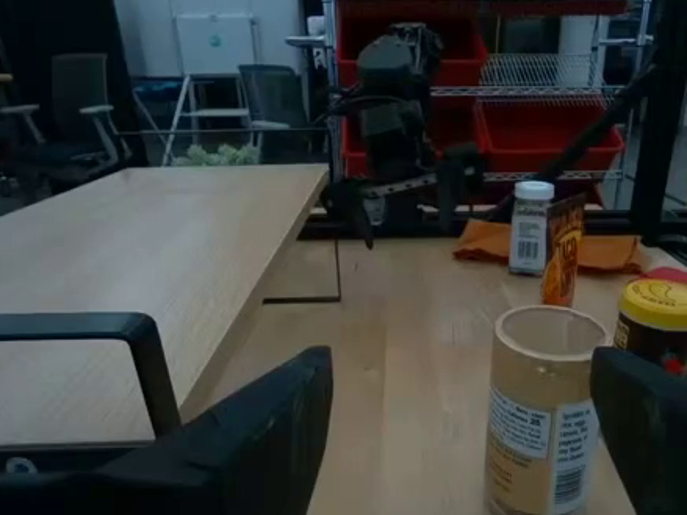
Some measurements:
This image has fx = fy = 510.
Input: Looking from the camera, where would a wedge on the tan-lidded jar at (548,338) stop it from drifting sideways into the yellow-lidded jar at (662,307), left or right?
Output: right
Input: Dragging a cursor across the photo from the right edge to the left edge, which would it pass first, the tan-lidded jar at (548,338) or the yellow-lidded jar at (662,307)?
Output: the yellow-lidded jar
